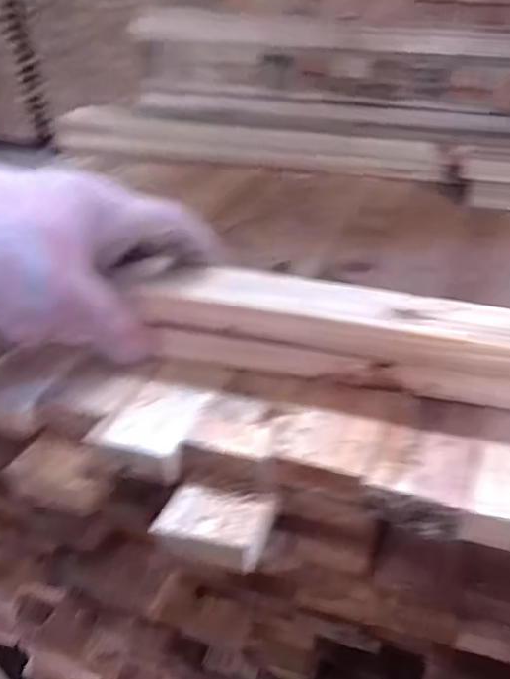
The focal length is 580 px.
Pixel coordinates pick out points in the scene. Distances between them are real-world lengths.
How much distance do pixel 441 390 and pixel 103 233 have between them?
17.2 centimetres

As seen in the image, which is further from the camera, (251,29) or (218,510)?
(251,29)

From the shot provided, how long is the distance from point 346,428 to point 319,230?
10.38 inches

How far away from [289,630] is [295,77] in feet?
1.949

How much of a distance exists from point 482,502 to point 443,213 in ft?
1.108

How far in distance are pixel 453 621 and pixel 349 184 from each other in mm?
423

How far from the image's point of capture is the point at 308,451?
247 millimetres

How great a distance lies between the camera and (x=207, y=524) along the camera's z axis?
0.236m

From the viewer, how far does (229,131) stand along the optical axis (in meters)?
0.710

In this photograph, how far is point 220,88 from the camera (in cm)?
73.3

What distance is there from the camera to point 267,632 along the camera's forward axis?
344 millimetres

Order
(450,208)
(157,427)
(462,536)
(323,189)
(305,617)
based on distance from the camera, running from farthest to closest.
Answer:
(323,189) → (450,208) → (305,617) → (157,427) → (462,536)

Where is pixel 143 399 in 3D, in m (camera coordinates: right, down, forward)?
(-0.053, 0.031, 0.289)

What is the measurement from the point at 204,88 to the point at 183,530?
0.618m

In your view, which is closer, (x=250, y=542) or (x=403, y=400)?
(x=250, y=542)

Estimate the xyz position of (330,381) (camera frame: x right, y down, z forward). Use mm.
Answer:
(39, 22, 290)

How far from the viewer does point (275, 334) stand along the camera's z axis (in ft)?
0.963

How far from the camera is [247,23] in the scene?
703 millimetres

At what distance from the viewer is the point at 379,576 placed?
0.904ft

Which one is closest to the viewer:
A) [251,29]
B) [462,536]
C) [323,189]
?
[462,536]

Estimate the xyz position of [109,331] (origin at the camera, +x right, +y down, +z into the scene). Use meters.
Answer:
(-0.070, -0.002, 0.296)

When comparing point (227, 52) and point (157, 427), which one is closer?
point (157, 427)

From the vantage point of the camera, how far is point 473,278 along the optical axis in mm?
392
